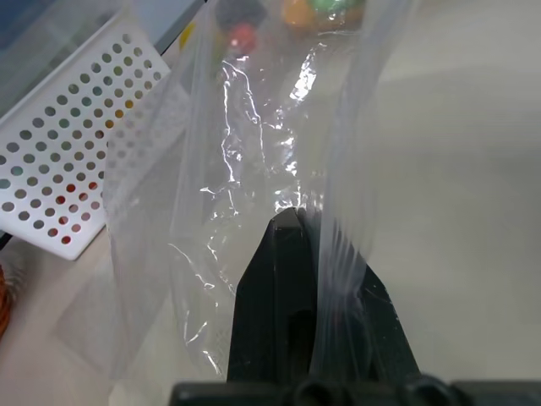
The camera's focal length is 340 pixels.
Question: camera to the surface at (287, 246) distance pls
I need it in cm. Number only.
Answer: 7.4

Question: Please tell me the depth of the surface at (104, 128) as seen from the camera. I need it in cm. Number only.
Answer: 34.9

Question: Please estimate how far the surface at (287, 246) lies from the surface at (104, 128). I need it in cm. Number only.
Answer: 33.9

Question: Please tell me the depth of the surface at (26, 287) as seen from the camera. I need it in cm. Number only.
Answer: 38.5

